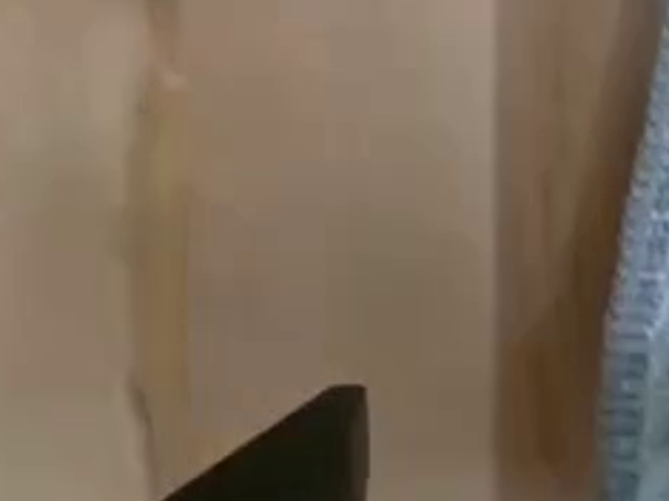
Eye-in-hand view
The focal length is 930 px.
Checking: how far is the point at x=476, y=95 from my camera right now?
12.0 centimeters

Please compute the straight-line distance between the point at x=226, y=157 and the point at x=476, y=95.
3.6 centimeters

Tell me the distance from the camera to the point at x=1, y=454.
14.9 centimeters

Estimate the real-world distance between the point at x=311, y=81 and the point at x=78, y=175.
3.8 centimeters

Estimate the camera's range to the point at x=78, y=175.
14.0 centimeters

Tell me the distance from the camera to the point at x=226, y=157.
13.2 centimeters

